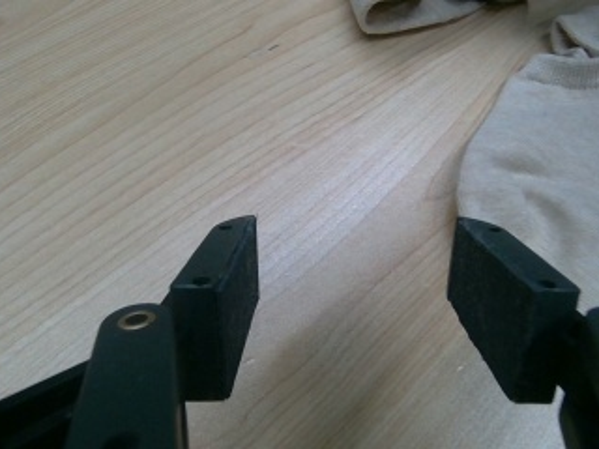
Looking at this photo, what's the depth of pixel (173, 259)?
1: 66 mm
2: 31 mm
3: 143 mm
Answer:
3
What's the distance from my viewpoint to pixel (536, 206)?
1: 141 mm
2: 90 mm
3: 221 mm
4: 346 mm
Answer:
1
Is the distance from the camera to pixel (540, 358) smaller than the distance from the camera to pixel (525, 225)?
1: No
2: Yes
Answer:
2
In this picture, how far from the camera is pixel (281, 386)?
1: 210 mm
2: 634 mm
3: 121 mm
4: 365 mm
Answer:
3
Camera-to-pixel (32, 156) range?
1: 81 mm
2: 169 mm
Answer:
2
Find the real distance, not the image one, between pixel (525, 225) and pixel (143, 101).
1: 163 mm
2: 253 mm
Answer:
1
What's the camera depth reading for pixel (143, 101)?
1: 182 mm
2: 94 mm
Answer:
1
